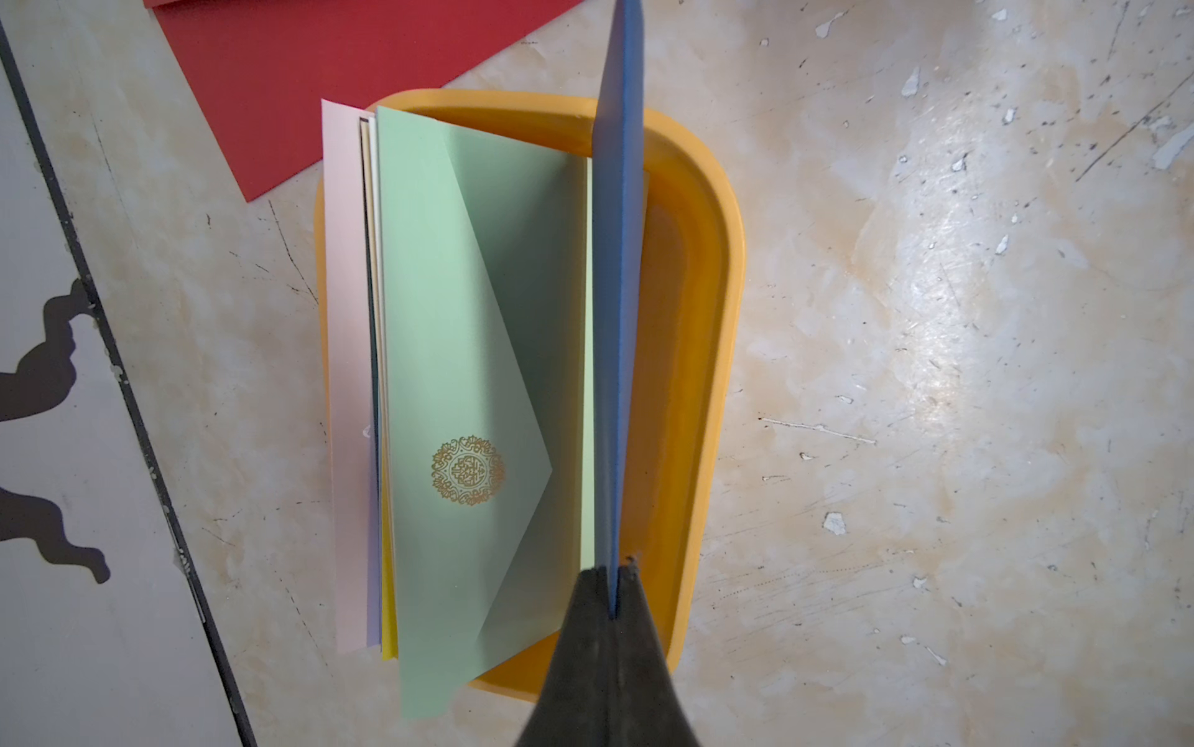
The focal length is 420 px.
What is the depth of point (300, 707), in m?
0.324
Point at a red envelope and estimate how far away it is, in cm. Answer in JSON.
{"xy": [267, 55], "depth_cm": 21.6}
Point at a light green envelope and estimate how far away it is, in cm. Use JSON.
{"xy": [482, 198], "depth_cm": 14.2}
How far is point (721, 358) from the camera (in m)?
0.153
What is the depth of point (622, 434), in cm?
7.9
